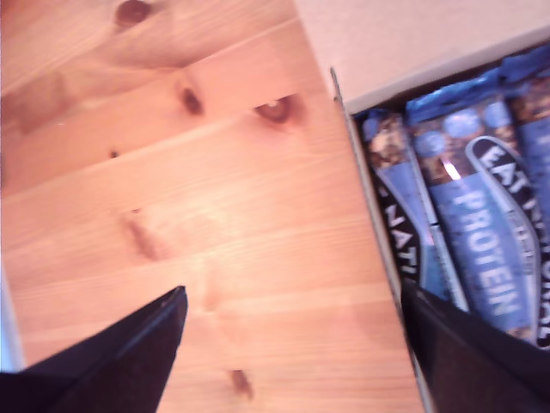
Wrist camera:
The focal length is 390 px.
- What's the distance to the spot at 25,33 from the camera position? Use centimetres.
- 37.4 cm
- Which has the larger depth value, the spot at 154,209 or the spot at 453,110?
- The spot at 154,209
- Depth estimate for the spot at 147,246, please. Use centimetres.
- 32.8 cm
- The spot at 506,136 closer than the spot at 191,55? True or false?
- True
